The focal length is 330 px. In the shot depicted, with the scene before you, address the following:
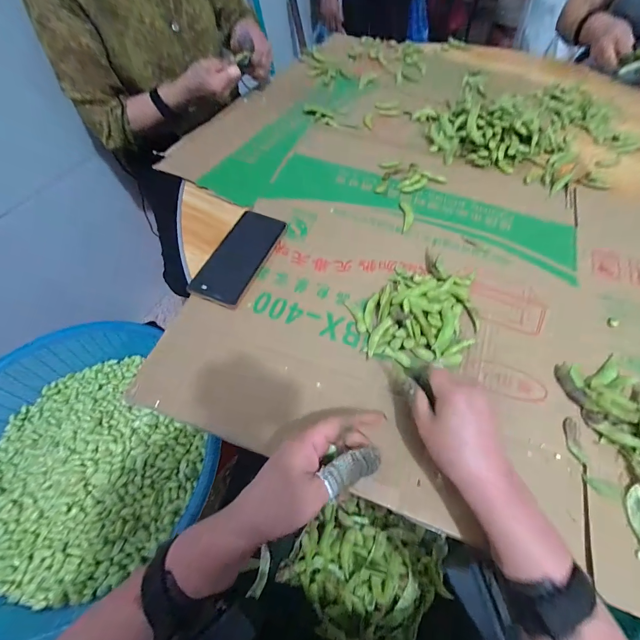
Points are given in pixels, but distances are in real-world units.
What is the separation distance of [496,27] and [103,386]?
8.586 feet

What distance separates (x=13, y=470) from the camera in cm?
48.0

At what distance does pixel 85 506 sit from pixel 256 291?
0.342 meters

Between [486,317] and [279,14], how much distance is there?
55.39 inches

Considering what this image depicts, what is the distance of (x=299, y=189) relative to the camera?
1.780 ft

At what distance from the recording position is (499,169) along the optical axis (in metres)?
0.583

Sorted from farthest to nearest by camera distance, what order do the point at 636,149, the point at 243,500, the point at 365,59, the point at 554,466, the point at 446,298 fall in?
the point at 365,59, the point at 636,149, the point at 446,298, the point at 554,466, the point at 243,500

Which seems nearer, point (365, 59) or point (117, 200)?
point (365, 59)

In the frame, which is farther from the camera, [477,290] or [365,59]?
[365,59]

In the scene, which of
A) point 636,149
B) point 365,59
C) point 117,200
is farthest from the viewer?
point 117,200

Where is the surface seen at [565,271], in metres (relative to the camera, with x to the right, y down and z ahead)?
(0.359, -0.071, 0.475)

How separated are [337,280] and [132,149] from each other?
0.594 meters

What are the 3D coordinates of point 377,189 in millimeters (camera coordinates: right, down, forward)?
(97, -218, 545)

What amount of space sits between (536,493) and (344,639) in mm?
320

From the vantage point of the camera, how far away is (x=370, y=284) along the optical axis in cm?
45.5

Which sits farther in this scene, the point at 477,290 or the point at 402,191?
the point at 402,191

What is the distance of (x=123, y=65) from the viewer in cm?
64.8

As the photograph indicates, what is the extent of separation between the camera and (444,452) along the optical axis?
0.292 metres

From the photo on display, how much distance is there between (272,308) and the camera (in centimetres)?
43.4

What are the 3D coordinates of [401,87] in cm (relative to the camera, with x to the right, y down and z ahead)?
(17.9, -50.8, 71.2)

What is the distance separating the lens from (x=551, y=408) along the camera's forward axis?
1.221 ft

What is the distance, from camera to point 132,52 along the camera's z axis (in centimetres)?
64.2

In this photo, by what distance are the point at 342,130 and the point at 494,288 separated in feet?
1.405
